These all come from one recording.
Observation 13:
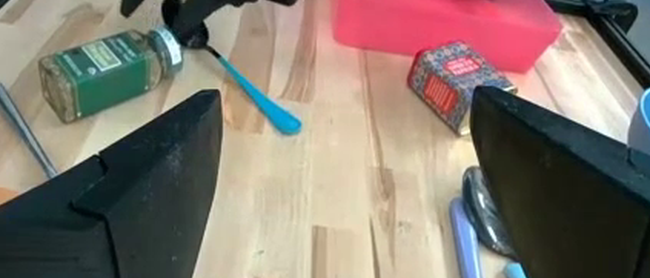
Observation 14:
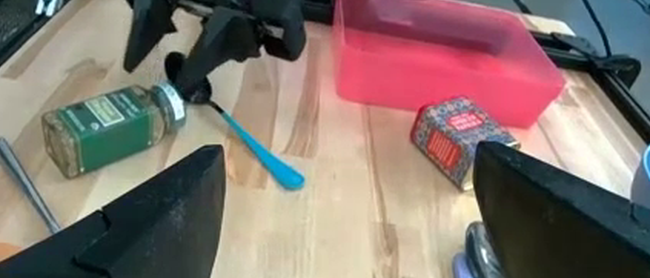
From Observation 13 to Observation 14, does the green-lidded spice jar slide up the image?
no
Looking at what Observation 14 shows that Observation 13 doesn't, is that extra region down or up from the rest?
up
